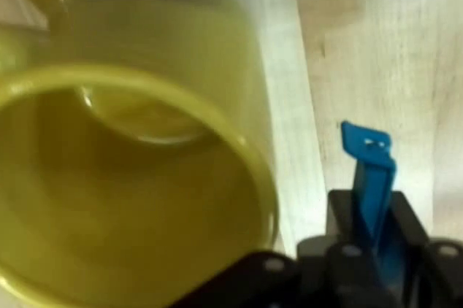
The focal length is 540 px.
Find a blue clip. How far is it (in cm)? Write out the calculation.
Pixel: (368, 143)
Edge pixels: (353, 185), (394, 178)
Span in pixels = sqrt((394 - 353)**2 + (185 - 178)**2) = 42 px
Actual span ~ 1.2 cm
Distance = focal length * actual span / span in pixels = 540 * 1.2 / 42 = 15.4 cm
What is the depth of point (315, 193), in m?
0.27
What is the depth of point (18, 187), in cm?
17.5
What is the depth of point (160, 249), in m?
0.19
